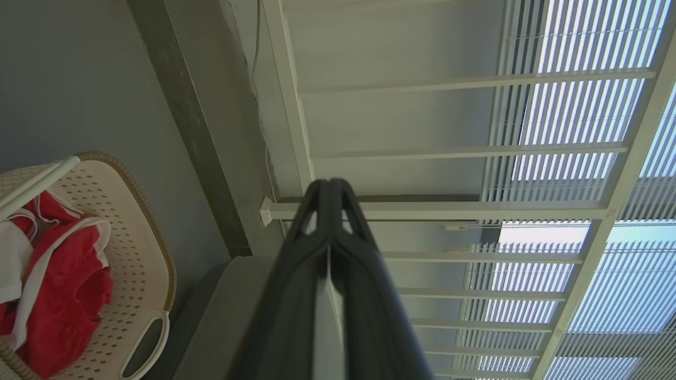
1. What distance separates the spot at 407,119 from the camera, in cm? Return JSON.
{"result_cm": 110.0}
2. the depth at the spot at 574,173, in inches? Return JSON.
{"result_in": 40.0}
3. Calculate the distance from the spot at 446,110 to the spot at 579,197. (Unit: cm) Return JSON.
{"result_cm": 47.0}
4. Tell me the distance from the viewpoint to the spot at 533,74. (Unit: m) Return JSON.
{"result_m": 0.873}
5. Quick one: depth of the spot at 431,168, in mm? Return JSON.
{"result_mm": 1136}
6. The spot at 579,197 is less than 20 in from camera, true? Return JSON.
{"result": false}
